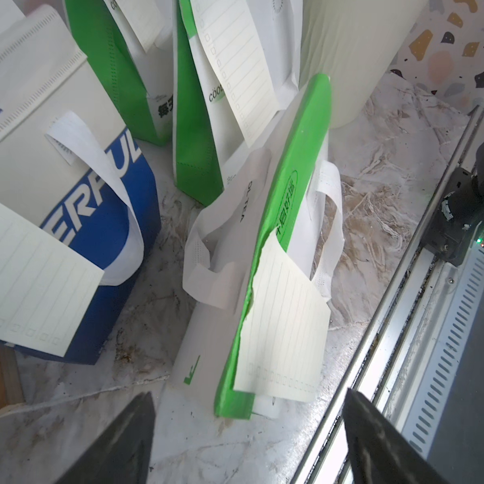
The cream-white ruled paper receipt at [232, 46] - right of the hand or not?
1) No
2) Yes

1

Looking down the gripper's axis, how far ahead of the tips is the cream-white ruled paper receipt at [232, 46]?
1) 0.243 metres
2) 0.071 metres
3) 0.131 metres

1

